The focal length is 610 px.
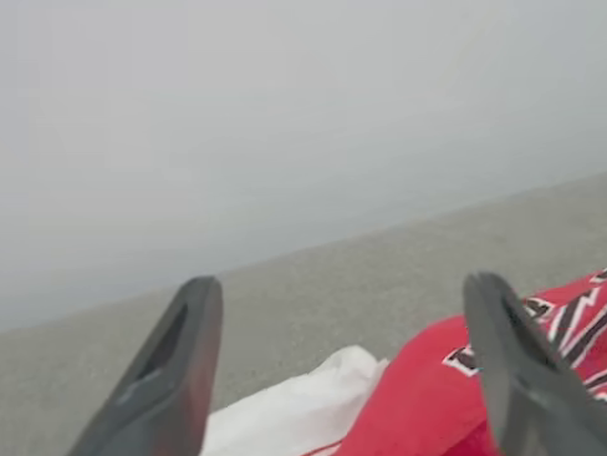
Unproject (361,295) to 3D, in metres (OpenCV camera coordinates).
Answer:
(0.038, 0.045, 0.403)

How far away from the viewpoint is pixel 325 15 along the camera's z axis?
50.5 centimetres

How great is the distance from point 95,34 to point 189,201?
0.16 metres

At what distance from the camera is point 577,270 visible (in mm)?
388

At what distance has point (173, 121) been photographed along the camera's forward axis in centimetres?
51.1

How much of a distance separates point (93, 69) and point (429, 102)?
0.30 metres

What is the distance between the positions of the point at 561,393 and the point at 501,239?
37.9cm

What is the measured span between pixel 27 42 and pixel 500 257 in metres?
0.37

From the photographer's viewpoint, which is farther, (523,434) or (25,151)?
(25,151)

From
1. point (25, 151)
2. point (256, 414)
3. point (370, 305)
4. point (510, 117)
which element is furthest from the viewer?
point (510, 117)

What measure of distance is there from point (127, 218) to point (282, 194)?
13.8 centimetres

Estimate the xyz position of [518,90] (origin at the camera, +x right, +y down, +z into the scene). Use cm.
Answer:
(21.6, -13.8, 59.9)

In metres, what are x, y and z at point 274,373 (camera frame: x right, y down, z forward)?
(-0.016, 0.083, 0.354)

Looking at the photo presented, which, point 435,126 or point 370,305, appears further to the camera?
point 435,126

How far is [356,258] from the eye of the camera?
0.45 metres

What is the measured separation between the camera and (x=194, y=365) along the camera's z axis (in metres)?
0.09

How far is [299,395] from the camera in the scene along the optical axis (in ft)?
1.01

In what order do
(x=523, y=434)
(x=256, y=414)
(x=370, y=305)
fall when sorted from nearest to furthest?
(x=523, y=434), (x=256, y=414), (x=370, y=305)

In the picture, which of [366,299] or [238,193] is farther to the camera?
[238,193]

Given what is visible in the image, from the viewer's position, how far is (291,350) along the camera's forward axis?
0.37 m

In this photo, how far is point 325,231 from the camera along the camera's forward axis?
0.60m

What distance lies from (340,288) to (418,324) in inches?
2.69

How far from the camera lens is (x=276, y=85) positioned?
52.3 centimetres
